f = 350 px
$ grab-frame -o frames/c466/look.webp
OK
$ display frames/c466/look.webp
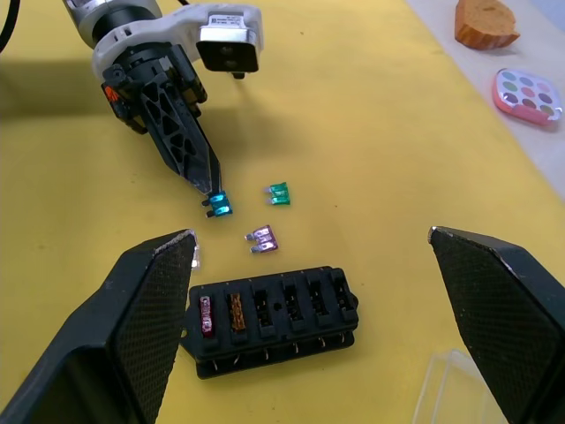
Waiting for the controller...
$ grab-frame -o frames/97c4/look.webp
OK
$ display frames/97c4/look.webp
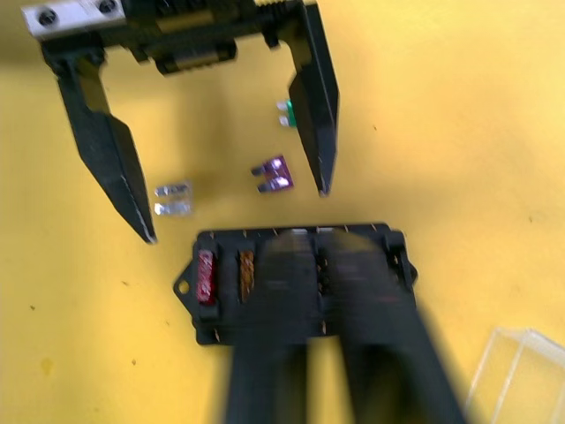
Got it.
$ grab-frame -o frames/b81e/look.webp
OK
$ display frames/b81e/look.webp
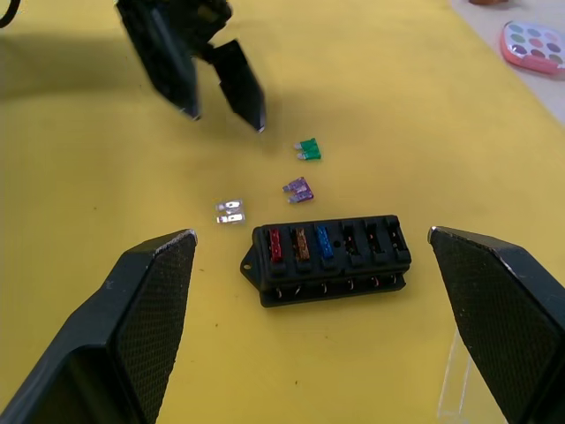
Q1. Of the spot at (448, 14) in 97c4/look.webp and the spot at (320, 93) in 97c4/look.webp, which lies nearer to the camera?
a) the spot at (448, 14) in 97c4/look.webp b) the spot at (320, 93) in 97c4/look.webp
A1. b

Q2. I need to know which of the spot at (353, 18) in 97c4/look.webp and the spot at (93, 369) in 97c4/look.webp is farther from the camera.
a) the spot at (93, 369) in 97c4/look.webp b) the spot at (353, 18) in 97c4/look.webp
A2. b

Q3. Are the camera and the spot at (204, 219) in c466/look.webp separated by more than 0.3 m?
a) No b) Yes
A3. a

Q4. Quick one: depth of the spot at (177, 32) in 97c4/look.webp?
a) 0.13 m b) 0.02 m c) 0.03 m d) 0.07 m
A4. a

